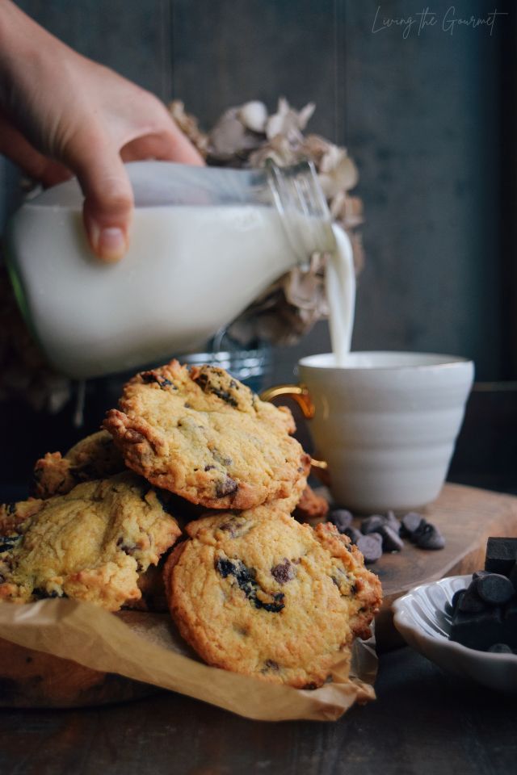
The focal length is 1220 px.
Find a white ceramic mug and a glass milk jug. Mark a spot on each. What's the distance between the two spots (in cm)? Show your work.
White ceramic mug: at (384, 423), depth ≈ 63.4 cm
Glass milk jug: at (162, 261), depth ≈ 60.2 cm
Offset in the image plane ≈ 13.9 cm
Depth offset = 63.4 − 60.2 = 3.2 cm
Total distance = √(offset in the image plane² + depth offset²) = √(13.9² + 3.2²) = 14.3 cm
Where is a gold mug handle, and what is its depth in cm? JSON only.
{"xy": [305, 409], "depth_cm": 65.6}
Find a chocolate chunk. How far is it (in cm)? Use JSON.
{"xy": [250, 584], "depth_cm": 47.4}
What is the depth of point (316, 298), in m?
0.748
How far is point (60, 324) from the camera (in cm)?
60.4
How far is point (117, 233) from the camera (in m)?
0.586
